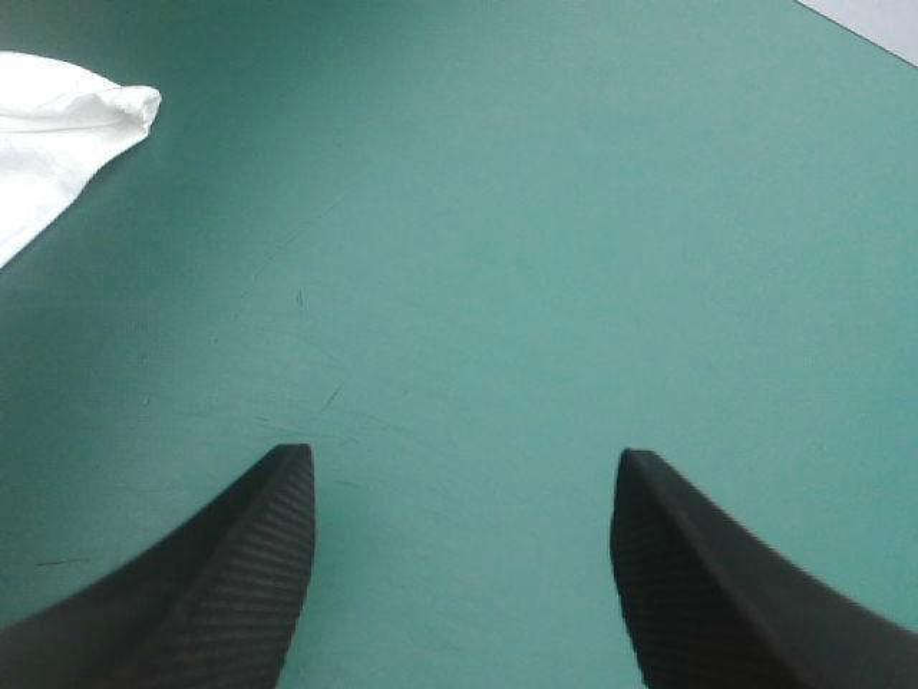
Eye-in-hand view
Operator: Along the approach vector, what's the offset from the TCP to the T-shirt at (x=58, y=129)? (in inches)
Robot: 10.6 inches.
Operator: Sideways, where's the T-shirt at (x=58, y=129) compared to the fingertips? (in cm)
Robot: Left by 20.5 centimeters.
